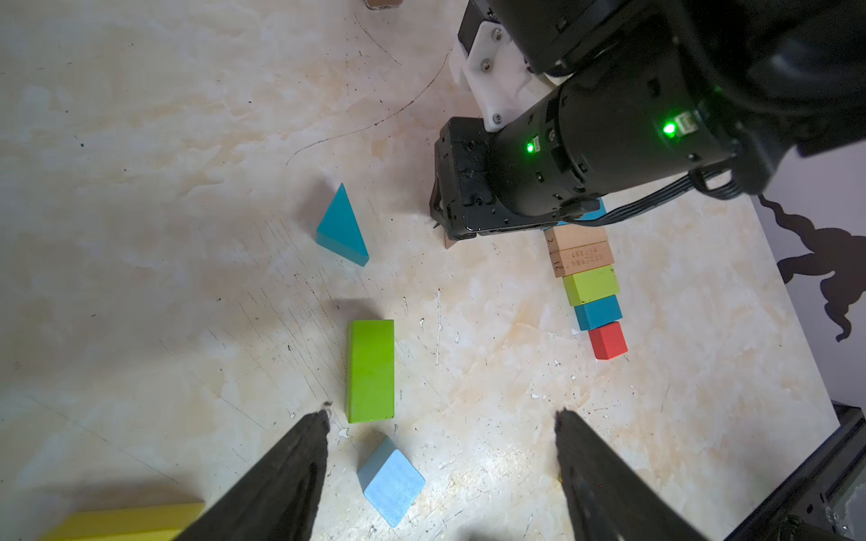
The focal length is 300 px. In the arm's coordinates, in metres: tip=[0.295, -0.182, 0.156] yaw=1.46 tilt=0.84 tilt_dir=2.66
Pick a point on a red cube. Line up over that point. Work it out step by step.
Red cube: at (607, 341)
Spot straight below the gripper: (371, 394)
Error right in the image ~ 0.237 m
Error up in the image ~ 0.035 m
Image right, in the arm's axes = (cos(yaw), sin(yaw)) = (cos(1.46), sin(1.46)) = (0.111, 0.994)
Image up, in the arm's axes = (-sin(yaw), cos(yaw)) = (-0.994, 0.111)
Move = error right * image right + error up * image up = 0.237 * (0.111, 0.994) + 0.035 * (-0.994, 0.111) = (-0.008, 0.239) m
New position = tip + move = (0.295, -0.182) + (-0.008, 0.239) = (0.287, 0.057) m
Distance to move = sqrt((-0.008)**2 + 0.239**2) = 0.239 m
Lined up before the move (within 0.02 m)? 0.239 >= 0.02, so no
